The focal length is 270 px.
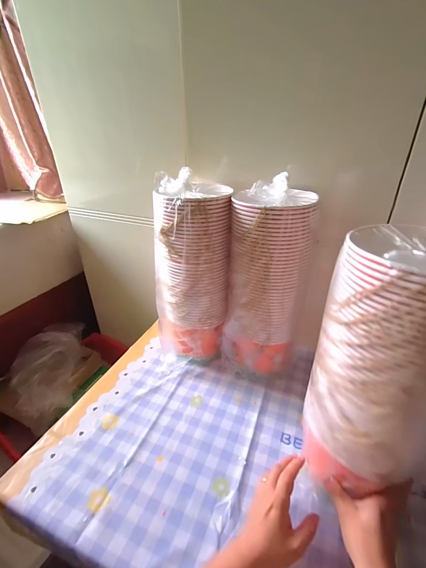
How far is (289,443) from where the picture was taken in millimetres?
550

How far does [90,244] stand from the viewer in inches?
41.84

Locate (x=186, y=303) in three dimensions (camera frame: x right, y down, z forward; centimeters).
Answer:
(-6.0, 4.5, 62.5)

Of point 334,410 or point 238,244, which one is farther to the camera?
point 238,244

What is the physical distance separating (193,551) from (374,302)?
44.4 cm

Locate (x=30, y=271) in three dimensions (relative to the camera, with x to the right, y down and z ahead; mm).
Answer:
(-694, -46, 1041)

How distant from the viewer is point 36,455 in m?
0.52

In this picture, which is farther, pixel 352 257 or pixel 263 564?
pixel 263 564

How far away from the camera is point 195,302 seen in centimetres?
62.2

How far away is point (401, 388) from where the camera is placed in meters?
0.29

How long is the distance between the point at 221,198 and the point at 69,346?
2.464 ft

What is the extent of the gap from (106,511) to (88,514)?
0.090 ft

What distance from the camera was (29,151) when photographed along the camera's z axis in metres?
1.14

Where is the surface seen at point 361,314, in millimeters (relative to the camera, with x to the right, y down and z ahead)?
(166, 34, 304)

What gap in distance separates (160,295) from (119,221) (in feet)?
1.97

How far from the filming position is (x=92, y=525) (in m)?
0.43

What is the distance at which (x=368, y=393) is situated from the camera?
319 millimetres

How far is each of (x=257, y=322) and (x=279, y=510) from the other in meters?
0.31

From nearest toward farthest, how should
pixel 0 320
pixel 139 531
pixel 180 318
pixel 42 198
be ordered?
pixel 139 531
pixel 180 318
pixel 0 320
pixel 42 198

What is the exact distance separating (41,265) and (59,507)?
87.1cm

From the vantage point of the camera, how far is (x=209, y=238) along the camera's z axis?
55.1cm

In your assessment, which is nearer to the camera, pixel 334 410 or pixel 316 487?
pixel 334 410

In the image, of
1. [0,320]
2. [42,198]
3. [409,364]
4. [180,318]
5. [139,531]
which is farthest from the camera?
[42,198]
